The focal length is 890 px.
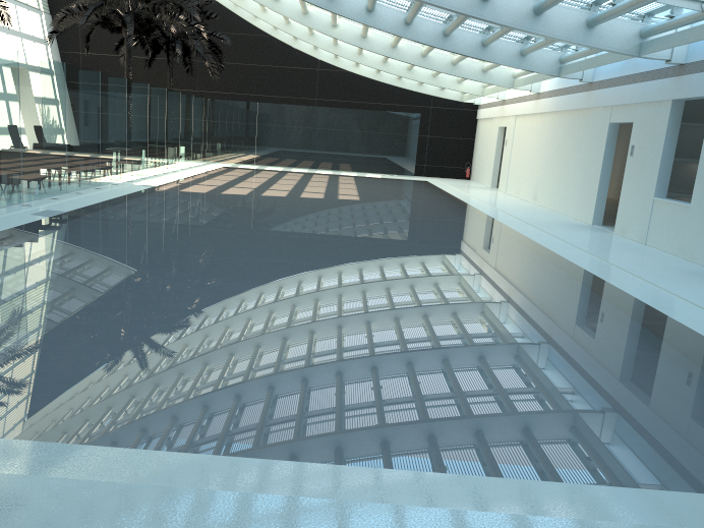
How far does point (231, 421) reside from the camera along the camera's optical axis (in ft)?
17.2

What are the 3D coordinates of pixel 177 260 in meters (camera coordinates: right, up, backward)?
(-2.24, 0.04, -11.47)

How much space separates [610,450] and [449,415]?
1024 millimetres

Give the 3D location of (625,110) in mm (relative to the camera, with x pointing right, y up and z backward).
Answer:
(5797, 3170, -20279)

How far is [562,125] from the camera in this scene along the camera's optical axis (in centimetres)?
2590

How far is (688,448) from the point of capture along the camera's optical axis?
5486 millimetres

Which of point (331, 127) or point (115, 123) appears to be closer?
point (115, 123)

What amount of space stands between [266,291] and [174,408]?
440cm

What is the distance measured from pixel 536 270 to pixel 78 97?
39.0ft

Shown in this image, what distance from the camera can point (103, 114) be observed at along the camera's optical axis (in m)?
22.5

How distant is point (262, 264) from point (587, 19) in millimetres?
8452

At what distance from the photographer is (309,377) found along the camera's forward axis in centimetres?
638

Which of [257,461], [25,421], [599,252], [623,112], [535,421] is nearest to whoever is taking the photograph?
[257,461]

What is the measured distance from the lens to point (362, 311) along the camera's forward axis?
29.7ft

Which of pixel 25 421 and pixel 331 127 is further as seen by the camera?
pixel 331 127

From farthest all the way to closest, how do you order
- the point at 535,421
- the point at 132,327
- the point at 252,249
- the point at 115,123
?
the point at 115,123 → the point at 252,249 → the point at 132,327 → the point at 535,421

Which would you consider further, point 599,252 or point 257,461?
point 599,252

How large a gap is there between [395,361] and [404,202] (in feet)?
59.4

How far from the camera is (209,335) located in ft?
24.5

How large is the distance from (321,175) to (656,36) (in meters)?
21.3

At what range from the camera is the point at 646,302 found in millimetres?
11029

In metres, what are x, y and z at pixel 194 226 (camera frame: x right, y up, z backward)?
(-2.71, 0.64, -15.55)

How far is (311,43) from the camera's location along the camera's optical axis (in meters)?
34.8
